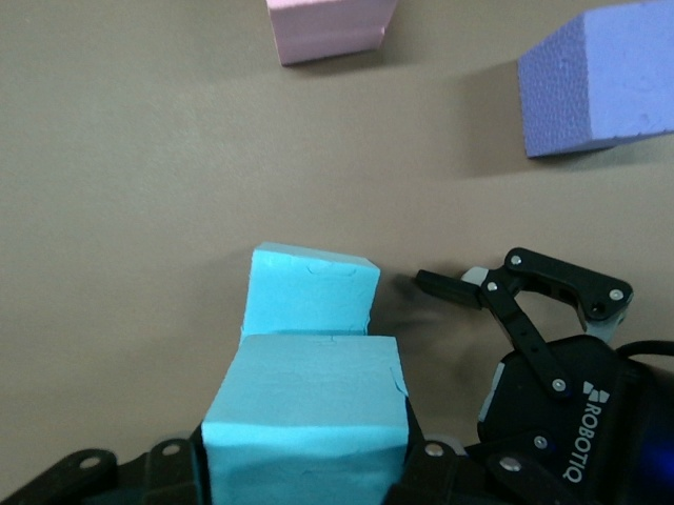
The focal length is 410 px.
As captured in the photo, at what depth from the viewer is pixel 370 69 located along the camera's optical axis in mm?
239

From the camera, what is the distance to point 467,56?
0.24 metres

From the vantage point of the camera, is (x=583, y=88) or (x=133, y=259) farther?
(x=133, y=259)

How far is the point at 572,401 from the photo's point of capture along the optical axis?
0.16 meters

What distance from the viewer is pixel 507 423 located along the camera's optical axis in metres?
0.16

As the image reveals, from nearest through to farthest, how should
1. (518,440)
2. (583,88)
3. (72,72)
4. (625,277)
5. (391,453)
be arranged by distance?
(391,453), (518,440), (583,88), (72,72), (625,277)

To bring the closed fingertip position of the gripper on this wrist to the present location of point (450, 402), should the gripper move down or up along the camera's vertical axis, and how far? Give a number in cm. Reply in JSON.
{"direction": "down", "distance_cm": 3.3}

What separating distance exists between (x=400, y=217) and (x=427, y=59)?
95mm

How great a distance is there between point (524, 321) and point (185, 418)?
20.6 centimetres

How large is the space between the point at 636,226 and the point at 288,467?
0.870ft

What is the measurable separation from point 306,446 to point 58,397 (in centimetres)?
21.6

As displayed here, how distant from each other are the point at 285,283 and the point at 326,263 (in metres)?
0.02

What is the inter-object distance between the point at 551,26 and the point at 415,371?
0.746ft

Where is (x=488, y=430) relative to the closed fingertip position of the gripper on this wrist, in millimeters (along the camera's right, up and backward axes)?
(70, -9, -1)

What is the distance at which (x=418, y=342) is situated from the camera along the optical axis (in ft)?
0.85

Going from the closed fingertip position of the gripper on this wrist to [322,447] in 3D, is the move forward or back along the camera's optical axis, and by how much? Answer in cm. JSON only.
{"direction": "back", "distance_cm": 5.4}

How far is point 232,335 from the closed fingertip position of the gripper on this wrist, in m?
0.10

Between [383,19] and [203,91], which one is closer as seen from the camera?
[383,19]

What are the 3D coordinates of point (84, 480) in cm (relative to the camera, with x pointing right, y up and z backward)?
(-6.2, -5.4, -9.8)

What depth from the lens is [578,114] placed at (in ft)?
0.66

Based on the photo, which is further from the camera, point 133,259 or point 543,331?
point 543,331

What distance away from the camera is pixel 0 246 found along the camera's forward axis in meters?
0.23

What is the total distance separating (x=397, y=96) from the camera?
24.2 cm

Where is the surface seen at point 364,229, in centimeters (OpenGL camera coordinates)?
(1.5, 1.7, -24.9)

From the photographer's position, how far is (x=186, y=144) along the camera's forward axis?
0.777 feet

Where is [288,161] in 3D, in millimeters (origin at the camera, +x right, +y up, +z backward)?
(-31, 57, -242)

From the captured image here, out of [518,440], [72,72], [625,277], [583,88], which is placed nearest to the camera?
[518,440]
